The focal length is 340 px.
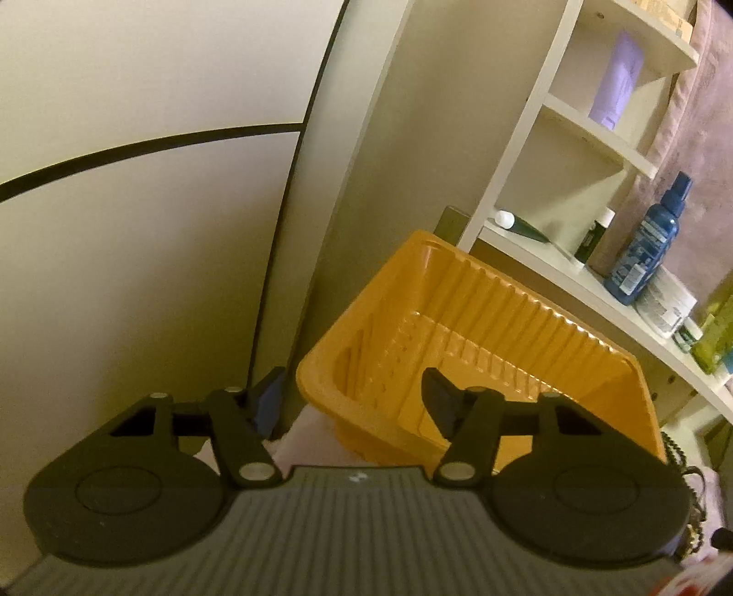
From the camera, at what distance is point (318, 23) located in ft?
0.845

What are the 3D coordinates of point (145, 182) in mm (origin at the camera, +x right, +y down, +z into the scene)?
(-153, -78, 203)

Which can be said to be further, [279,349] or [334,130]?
[279,349]

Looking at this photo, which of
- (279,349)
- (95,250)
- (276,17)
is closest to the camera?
(95,250)

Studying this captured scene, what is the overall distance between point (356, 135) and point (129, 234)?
251mm

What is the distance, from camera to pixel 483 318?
0.289 m

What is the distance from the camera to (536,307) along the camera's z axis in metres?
0.265

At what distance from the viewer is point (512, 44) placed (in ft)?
0.856

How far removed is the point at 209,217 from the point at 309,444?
0.731 feet

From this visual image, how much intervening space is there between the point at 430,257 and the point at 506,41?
0.256 meters

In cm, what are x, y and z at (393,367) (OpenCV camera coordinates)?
(2.8, 5.8, 24.9)

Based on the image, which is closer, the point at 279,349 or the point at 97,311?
the point at 97,311

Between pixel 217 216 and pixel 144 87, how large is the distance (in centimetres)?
15.8

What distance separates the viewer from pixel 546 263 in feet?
0.891

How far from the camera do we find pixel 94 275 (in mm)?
198

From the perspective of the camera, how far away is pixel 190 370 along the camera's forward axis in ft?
1.292

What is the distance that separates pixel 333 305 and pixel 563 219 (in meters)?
0.348

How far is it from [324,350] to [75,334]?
0.718 ft

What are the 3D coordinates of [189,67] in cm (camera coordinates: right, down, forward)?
(-11.7, -15.6, 17.8)

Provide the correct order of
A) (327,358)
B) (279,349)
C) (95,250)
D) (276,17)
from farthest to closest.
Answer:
(279,349) → (276,17) → (95,250) → (327,358)

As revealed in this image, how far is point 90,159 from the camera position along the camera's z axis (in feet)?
0.495

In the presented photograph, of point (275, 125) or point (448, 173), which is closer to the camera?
point (275, 125)

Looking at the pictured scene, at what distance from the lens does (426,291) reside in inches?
11.81
